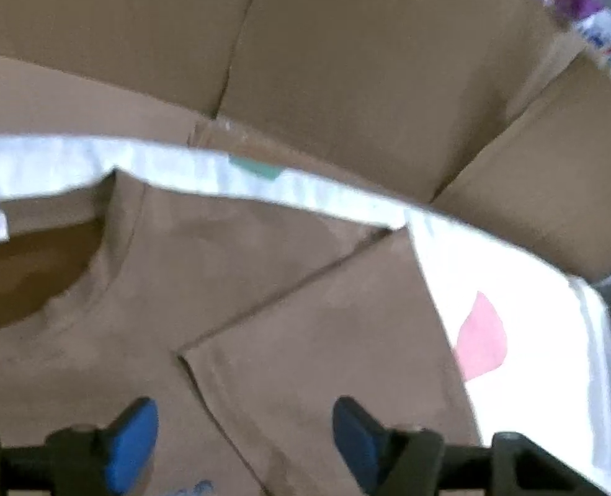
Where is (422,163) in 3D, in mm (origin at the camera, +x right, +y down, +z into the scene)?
(102, -74, 380)

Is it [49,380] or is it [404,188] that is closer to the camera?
[49,380]

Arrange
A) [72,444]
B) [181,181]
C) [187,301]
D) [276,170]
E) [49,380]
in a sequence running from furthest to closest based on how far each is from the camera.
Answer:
[276,170], [181,181], [187,301], [49,380], [72,444]

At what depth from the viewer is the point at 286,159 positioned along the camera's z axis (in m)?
0.380

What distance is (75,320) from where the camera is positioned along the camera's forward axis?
0.721ft

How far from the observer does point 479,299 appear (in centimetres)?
35.6

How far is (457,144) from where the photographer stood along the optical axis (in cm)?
35.8

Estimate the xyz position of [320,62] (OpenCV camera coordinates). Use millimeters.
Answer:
(14, -142, 327)

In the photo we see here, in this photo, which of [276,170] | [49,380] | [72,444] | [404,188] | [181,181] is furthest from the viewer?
[404,188]

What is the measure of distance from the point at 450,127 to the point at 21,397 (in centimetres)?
35.3

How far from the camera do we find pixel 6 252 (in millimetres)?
222

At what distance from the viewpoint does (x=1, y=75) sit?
324 mm

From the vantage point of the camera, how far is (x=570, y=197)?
35.5 centimetres

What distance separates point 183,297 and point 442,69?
246 millimetres

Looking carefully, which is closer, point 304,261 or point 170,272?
point 170,272

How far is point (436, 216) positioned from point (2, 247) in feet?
1.114

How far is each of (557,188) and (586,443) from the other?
230 mm

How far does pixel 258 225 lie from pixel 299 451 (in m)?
0.147

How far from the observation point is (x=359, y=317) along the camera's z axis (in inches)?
11.64

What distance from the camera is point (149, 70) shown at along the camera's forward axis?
35.1 cm

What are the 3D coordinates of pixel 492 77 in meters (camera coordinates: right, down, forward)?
(0.144, -0.130, 0.306)

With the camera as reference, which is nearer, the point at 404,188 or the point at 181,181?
the point at 181,181

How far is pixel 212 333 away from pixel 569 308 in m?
0.344
